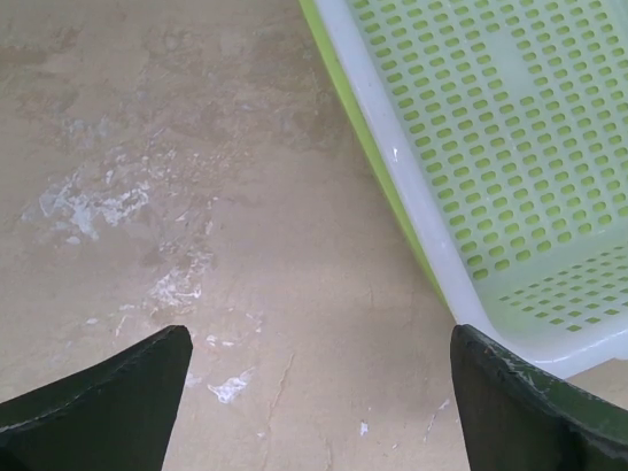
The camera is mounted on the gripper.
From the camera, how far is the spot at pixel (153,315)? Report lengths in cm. About 31.7 centimeters.
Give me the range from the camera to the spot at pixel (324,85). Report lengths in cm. About 33.7 centimeters.
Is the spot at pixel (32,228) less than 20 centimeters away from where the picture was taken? No.
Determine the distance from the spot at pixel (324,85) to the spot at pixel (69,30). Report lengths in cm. About 17.4 centimeters.
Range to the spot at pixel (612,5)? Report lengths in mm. About 343 millimeters.
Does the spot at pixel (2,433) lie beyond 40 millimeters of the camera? Yes.
